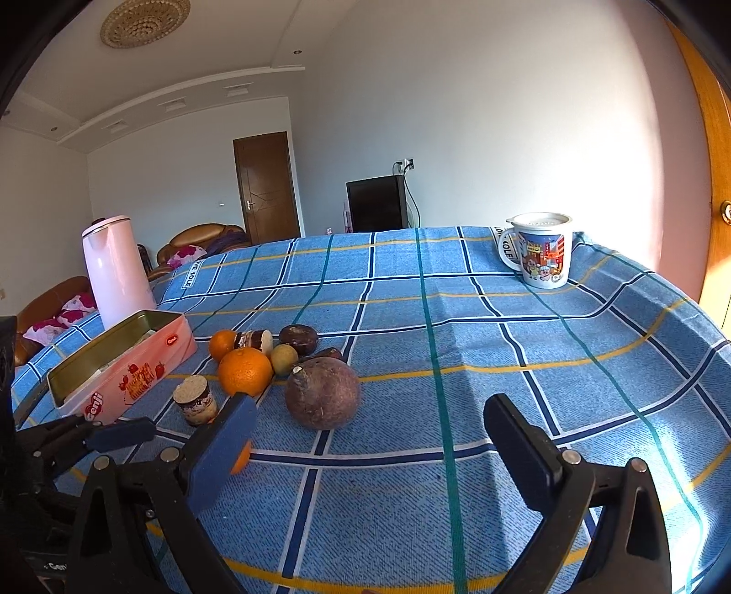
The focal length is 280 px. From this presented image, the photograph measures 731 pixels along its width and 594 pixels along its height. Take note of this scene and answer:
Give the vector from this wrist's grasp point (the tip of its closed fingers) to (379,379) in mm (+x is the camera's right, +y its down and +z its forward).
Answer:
(7, 14, 87)

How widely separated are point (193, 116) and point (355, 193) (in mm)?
3390

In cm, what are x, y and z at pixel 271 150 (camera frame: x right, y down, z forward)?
(-155.0, -260.3, 370.8)

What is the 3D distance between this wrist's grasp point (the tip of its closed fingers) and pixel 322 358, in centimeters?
5.7

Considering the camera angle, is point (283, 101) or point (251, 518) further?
point (283, 101)

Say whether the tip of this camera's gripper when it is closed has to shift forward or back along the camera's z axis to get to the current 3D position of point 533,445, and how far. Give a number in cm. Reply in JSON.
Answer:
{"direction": "back", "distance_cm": 6.1}

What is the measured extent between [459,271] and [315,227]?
3.720 metres

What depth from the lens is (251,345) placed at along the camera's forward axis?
0.238 m

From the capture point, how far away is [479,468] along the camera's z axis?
12.9 centimetres

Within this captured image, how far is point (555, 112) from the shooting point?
0.689m

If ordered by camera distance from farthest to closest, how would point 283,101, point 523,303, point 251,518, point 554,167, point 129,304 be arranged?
point 283,101
point 554,167
point 129,304
point 523,303
point 251,518

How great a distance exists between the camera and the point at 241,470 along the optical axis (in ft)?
0.476

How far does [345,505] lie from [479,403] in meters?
0.108

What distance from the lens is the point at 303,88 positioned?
2771mm

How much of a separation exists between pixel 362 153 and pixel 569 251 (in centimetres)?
221.0

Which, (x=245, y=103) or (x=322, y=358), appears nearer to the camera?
(x=322, y=358)

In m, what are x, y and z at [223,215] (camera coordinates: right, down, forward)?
(-2.221, -1.515, 3.677)

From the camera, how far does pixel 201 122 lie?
293.5cm

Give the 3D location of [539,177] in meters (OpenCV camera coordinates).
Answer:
(0.707, -0.569, 0.904)

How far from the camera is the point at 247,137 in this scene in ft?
11.286

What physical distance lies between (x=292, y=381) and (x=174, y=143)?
471.7 centimetres

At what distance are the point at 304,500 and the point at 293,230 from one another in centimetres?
465.6

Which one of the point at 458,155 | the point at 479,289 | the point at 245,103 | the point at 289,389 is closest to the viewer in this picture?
the point at 289,389

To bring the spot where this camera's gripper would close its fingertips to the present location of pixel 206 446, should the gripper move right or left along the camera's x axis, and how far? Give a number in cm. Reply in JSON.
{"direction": "left", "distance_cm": 5.1}

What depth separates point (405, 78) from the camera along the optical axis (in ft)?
4.275

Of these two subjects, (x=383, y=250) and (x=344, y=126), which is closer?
(x=383, y=250)

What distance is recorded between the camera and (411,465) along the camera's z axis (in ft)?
0.458
